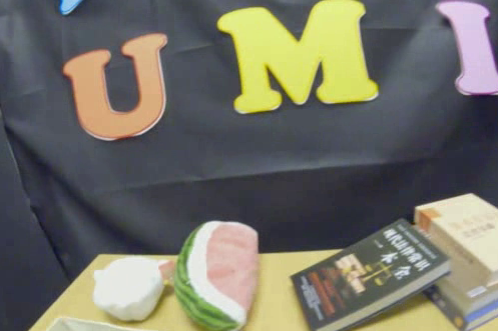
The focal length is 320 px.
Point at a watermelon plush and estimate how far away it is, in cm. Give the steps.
Position in the image: (213, 281)
Opposite edges: (175, 271), (256, 281)
Span in pixels = √((256 − 175)² + (281 − 271)²) = 82 px
Physical span ≈ 14.7 cm
Distance from the camera = focal length × physical span ÷ span in pixels = 320 × 14.7 ÷ 82 = 57.4 cm
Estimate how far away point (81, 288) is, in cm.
77.0
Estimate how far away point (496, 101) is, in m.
0.627
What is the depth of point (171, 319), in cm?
60.7
